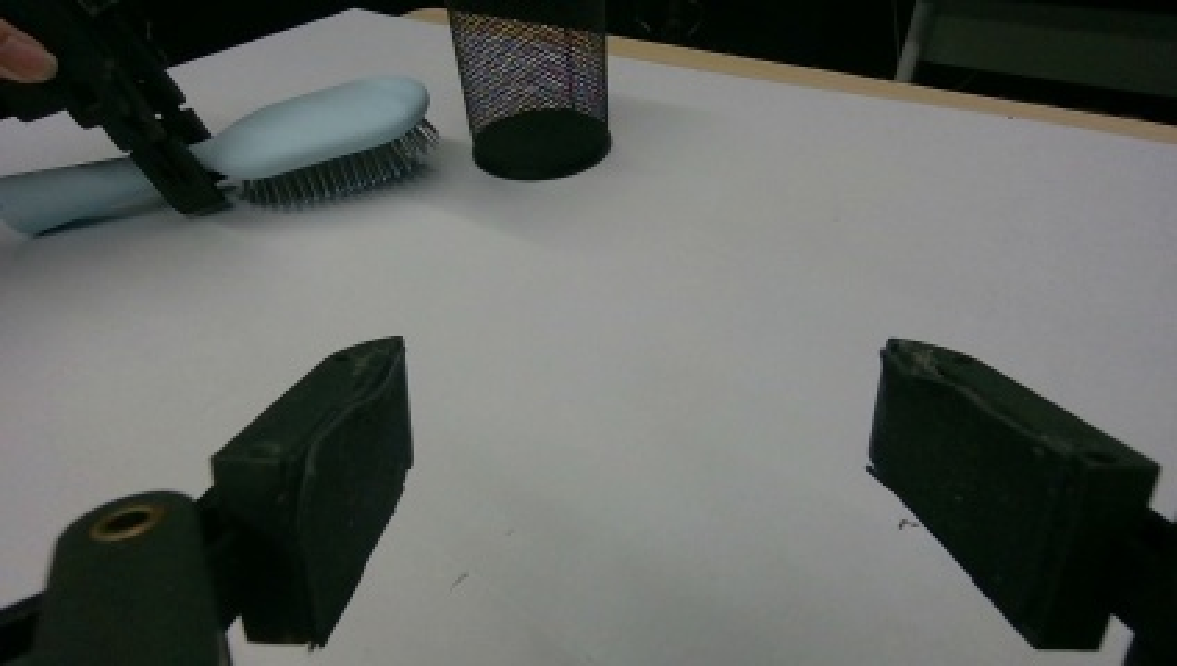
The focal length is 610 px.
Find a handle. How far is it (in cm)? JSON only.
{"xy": [79, 192], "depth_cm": 31.1}
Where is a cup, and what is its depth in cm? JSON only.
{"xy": [528, 43], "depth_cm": 28.6}
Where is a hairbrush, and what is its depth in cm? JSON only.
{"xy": [337, 142], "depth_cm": 30.3}
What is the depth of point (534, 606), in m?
0.165
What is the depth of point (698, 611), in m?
0.162
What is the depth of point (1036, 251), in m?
0.264
